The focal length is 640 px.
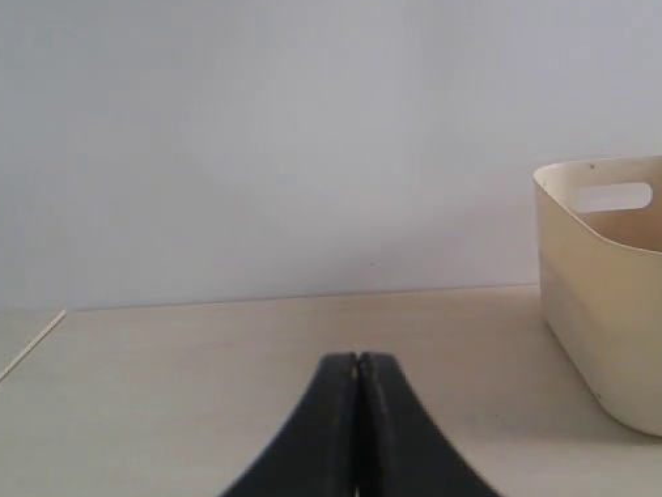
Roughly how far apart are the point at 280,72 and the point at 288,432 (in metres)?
0.567

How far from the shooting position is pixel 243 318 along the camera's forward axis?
2.237ft

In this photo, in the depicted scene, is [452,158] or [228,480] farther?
[452,158]

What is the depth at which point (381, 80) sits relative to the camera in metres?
0.616

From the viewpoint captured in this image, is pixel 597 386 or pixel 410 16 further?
pixel 410 16

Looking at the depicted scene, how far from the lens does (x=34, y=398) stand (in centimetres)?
57.8

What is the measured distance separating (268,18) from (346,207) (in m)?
0.200

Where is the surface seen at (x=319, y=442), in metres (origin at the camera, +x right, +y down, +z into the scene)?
(-0.001, 0.025, 0.085)

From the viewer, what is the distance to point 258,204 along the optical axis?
677mm

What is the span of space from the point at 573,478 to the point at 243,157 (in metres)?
0.418

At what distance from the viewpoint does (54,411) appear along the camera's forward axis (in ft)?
1.827

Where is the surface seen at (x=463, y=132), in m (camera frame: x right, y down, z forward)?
(0.132, -0.115, 0.633)

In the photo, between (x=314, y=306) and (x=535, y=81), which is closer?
(x=535, y=81)

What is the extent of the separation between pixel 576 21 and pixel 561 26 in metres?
0.013

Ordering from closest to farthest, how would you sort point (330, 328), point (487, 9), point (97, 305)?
1. point (487, 9)
2. point (330, 328)
3. point (97, 305)

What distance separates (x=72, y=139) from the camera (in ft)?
2.161

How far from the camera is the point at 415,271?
0.699 metres

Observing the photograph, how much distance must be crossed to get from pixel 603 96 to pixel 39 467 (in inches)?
22.76

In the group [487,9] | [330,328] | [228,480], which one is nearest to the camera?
[228,480]

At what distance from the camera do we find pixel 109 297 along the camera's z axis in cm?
73.1

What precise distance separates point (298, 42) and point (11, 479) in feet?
1.407

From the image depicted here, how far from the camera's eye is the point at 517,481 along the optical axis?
0.423 metres

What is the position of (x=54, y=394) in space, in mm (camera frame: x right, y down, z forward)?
(-241, 127, 581)
